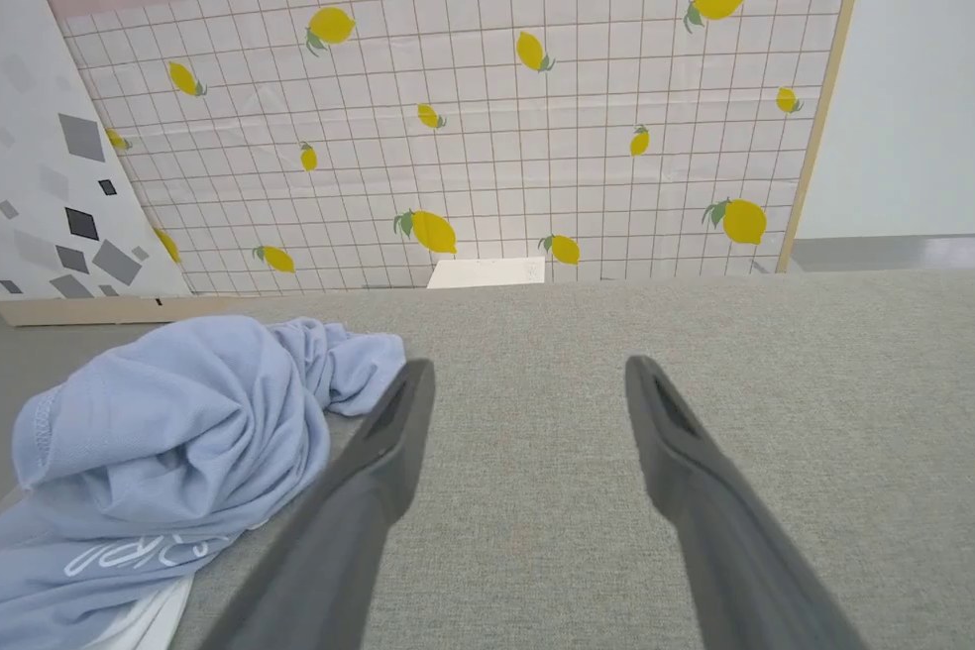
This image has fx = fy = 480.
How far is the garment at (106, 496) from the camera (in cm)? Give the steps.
True size ≈ 10.8 cm
Edge pixels: (16, 420), (195, 572)
Size in the image = √((195 − 16)² + (572 − 420)²) = 235 px
Depth = focal length × true size / size in the image = 480 × 10.8 / 235 = 22.1 cm
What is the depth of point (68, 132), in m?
0.856
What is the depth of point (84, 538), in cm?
20.9
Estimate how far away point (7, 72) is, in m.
0.794
